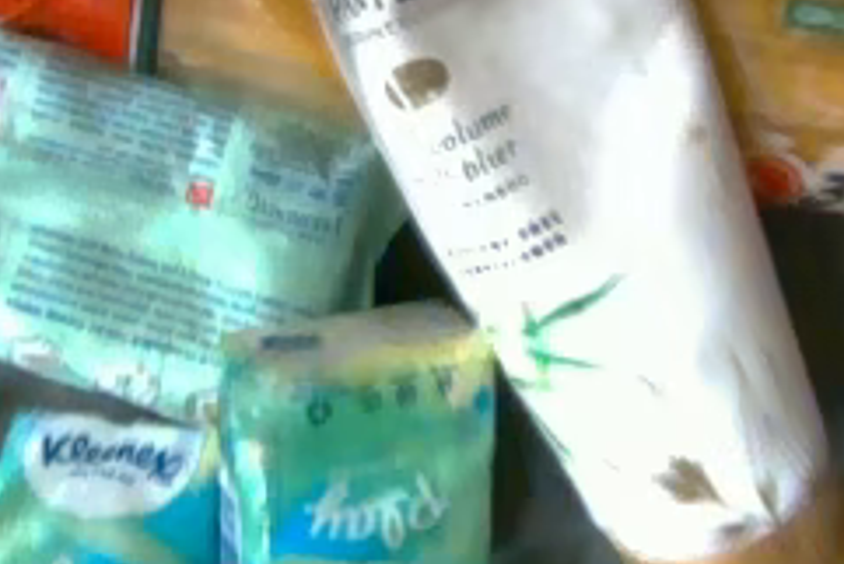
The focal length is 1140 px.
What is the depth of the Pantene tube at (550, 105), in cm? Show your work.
True span: about 6.0 cm
Edges: (393, 171), (704, 42)
Apparent span = sqrt((704 - 393)^2 + (171 - 42)^2) = 337 px
Distance from the camera = focal length * true span / apparent span = 1140 * 6.0 / 337 = 20.3 cm
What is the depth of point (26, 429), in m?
0.244
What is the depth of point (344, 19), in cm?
20.0
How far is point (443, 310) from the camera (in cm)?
23.7
